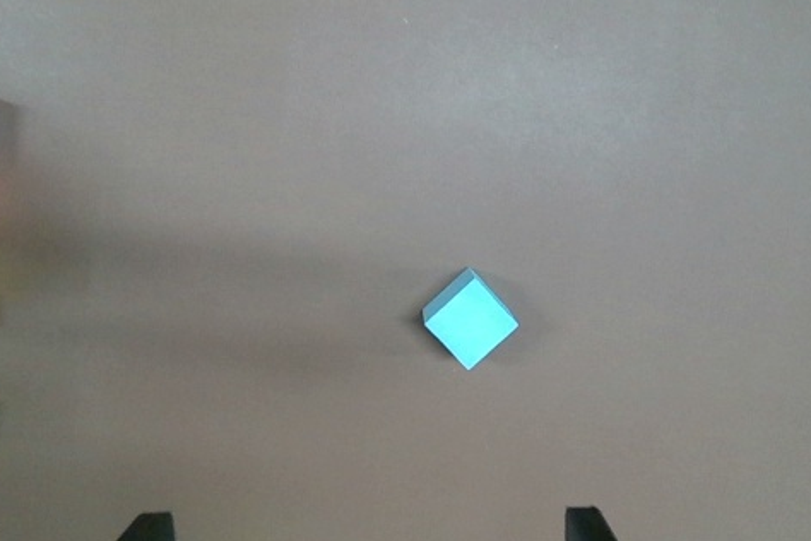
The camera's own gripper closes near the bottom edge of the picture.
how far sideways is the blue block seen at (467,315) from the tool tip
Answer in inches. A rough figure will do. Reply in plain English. Measured left/right from the fingertips, the blue block seen at (467,315) sits 2 in right.
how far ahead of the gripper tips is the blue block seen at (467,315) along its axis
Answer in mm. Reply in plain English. The blue block seen at (467,315) lies ahead of the gripper tips, along the gripper axis, by 415 mm.
